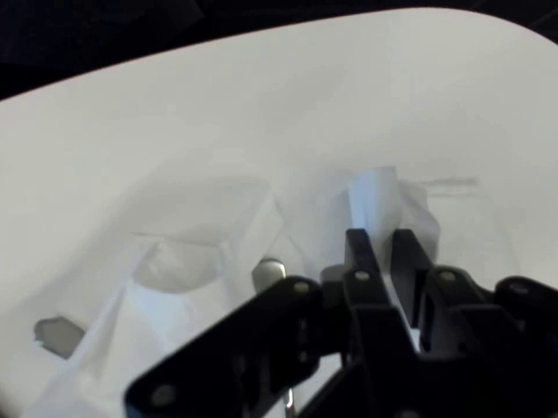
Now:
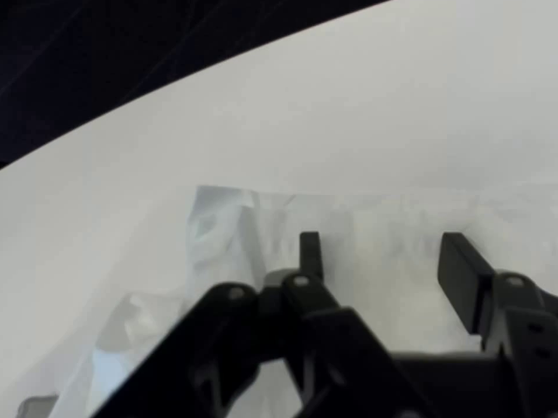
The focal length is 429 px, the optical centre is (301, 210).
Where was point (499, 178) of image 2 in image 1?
[435, 161]
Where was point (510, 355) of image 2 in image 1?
on the gripper
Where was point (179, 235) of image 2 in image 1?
[182, 184]
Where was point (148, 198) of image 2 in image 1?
[152, 150]
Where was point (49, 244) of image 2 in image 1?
[47, 183]
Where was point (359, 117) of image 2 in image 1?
[344, 102]
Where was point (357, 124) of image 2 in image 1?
[342, 108]
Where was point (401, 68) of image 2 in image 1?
[380, 68]
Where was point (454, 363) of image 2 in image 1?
on the gripper
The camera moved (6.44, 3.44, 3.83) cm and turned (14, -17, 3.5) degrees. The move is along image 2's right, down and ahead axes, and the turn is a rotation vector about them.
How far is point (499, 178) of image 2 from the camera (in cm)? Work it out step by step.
Match in image 1: (435, 161)
Lens distortion: small
Corrected for the turn = (435, 161) rotated by (-14, 17, -3.5) degrees = (594, 254)
Parallax in x = 594 - 499 = 95 px
Pixels from centre = 594 - 301 = 293 px
Depth = (focal length * move right - pixels from centre * move ahead) / parallax = (429 * 6.44 - 293 * 3.83) / 95 = (2762.76 - 1122.19) / 95 = 1640.57 / 95 = 17.3 cm
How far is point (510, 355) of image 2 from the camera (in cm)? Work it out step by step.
Match in image 1: it moves with the camera, so can't triangulate
Depth by eye ≈ 8.9 cm
